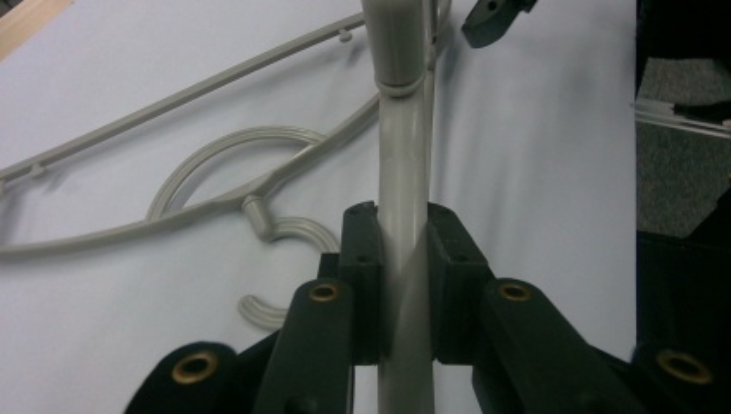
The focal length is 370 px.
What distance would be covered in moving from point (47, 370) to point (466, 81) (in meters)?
0.307

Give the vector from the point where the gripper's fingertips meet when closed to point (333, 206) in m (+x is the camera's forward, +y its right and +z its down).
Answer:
(0.115, -0.029, -0.007)

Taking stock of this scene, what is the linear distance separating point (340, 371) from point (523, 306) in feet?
0.116

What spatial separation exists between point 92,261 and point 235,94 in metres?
0.147

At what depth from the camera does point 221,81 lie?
0.269m

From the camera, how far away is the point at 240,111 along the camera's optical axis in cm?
27.2

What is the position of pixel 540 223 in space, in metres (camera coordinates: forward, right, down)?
(0.217, 0.103, 0.010)

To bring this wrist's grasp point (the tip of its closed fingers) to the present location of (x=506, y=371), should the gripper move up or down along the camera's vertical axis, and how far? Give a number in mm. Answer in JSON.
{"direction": "down", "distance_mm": 21}

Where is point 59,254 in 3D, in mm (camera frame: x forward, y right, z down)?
(217, -179, 28)

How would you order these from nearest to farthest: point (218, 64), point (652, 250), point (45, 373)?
point (45, 373)
point (652, 250)
point (218, 64)

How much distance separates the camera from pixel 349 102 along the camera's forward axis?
27.0cm

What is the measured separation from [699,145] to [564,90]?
103.3cm

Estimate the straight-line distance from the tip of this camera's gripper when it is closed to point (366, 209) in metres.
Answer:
0.012

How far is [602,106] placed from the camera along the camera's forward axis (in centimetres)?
25.9

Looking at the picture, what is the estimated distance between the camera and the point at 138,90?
289 mm

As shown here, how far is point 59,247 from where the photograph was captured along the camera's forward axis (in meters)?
0.213

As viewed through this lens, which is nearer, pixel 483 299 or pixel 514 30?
pixel 483 299

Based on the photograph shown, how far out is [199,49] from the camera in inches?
12.17

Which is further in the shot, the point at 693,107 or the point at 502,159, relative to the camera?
the point at 693,107

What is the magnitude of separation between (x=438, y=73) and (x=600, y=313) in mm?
191

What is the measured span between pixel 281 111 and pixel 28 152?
0.181 m

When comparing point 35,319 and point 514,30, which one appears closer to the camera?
point 35,319

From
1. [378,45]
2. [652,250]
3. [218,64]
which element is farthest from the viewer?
[218,64]

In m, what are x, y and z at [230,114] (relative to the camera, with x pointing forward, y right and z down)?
(0.270, -0.097, -0.066)

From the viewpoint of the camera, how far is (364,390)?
0.579 ft

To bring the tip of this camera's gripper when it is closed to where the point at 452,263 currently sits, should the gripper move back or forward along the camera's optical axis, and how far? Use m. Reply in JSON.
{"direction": "back", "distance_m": 0.036}

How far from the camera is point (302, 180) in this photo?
0.238 meters
